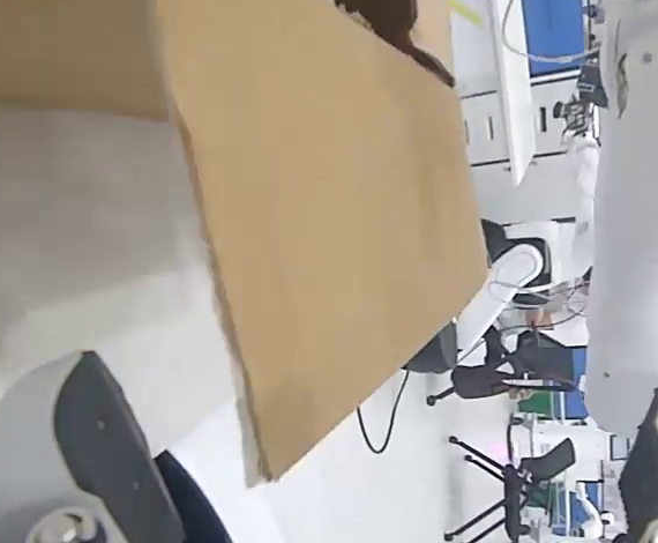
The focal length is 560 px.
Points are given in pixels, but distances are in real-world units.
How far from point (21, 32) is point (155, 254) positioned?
170 mm

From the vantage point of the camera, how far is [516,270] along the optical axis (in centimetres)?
213.6

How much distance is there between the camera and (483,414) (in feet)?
13.631

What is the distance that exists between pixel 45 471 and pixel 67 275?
22.8 cm

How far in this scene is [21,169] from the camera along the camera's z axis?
27.3 cm

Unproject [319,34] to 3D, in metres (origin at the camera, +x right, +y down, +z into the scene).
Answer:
(-0.003, -0.074, 0.188)

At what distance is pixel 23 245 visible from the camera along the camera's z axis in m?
0.269

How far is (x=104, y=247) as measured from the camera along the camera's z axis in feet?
1.019

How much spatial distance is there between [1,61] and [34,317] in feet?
0.365

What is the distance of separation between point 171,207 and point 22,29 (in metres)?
0.183

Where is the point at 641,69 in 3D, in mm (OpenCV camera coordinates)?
(226, -148, 403)

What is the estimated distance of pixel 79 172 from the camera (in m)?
0.303

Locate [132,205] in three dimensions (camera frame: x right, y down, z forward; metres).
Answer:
(-0.111, -0.037, 0.333)

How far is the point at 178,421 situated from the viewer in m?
0.344

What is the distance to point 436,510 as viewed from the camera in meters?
2.882

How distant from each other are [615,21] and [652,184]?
12.4 cm

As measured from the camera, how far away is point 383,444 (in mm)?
2342
